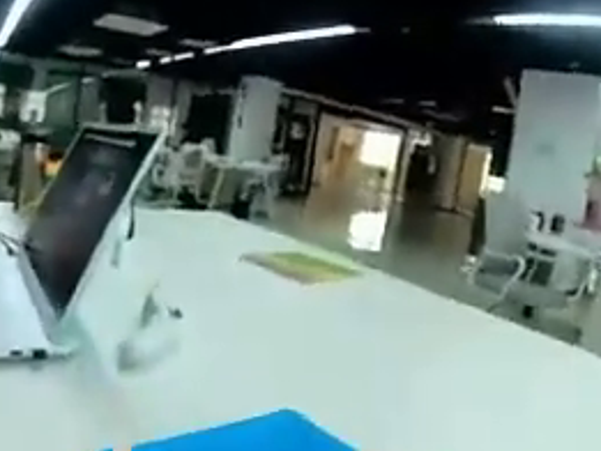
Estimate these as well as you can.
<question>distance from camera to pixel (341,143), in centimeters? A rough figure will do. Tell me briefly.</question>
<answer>The distance from the camera to pixel (341,143) is 483 cm.</answer>
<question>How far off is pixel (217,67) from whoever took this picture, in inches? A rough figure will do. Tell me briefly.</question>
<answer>The distance between the lens and pixel (217,67) is 189 in.</answer>
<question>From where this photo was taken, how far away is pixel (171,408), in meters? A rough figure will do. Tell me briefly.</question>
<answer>Pixel (171,408) has a depth from the camera of 0.41 m.</answer>
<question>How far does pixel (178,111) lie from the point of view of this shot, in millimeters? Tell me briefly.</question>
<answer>Pixel (178,111) lies at roughly 4864 mm from the camera.</answer>
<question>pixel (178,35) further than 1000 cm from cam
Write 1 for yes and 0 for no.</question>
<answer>0</answer>
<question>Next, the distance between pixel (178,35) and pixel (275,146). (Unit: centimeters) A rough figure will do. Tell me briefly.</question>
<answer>The direct distance between pixel (178,35) and pixel (275,146) works out to 153 cm.</answer>
